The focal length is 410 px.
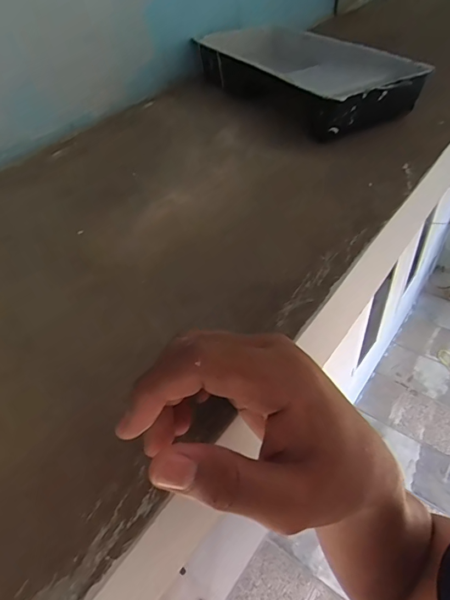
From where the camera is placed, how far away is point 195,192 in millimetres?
410

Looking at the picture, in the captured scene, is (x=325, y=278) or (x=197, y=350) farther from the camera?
(x=325, y=278)

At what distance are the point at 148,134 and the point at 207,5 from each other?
0.882 feet

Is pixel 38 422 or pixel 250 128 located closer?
pixel 38 422

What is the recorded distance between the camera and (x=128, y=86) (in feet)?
1.85

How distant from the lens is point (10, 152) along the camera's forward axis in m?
0.47

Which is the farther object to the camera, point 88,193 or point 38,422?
point 88,193

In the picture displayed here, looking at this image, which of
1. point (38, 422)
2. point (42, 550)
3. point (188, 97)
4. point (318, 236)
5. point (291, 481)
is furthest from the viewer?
point (188, 97)

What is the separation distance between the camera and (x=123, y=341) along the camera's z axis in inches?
10.80

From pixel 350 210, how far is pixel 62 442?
28.8 cm

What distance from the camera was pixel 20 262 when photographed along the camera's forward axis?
0.35 metres

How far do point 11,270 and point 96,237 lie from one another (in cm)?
7.4

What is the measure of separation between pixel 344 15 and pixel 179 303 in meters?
0.89

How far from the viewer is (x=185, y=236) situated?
35.9 centimetres

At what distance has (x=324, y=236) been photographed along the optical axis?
1.119ft

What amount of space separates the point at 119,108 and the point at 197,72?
13.7 centimetres

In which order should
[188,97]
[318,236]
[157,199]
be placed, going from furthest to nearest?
1. [188,97]
2. [157,199]
3. [318,236]

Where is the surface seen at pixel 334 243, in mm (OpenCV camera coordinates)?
(89, -46, 335)

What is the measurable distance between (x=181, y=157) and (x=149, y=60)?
211 millimetres

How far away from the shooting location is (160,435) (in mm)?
188

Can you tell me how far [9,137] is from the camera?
1.581 feet

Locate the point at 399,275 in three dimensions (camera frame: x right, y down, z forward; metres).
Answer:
(1.152, -0.161, 2.721)

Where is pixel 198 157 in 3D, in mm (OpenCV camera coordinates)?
(-29, -157, 457)
